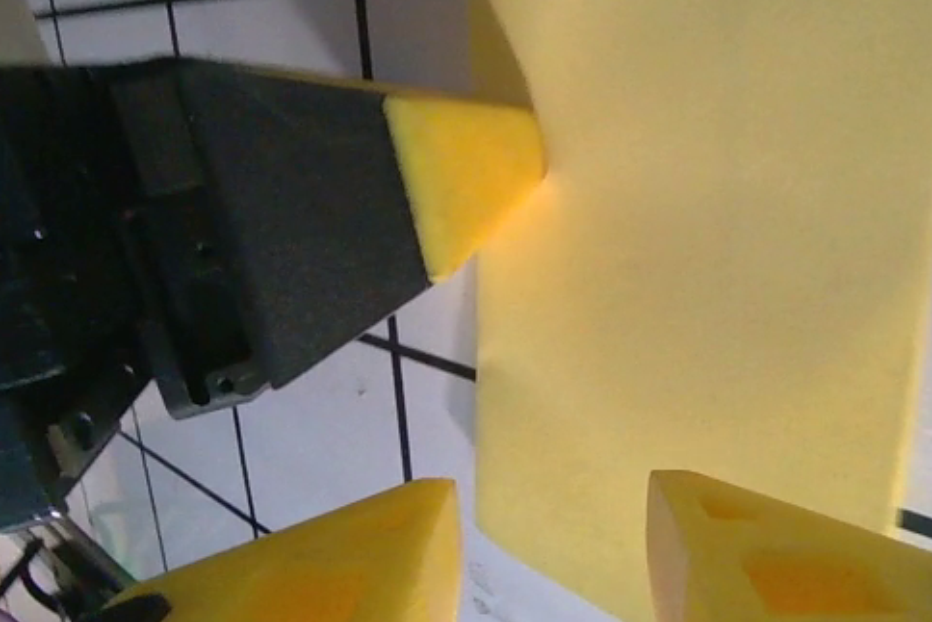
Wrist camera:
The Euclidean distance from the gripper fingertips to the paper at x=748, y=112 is 7.7 cm.
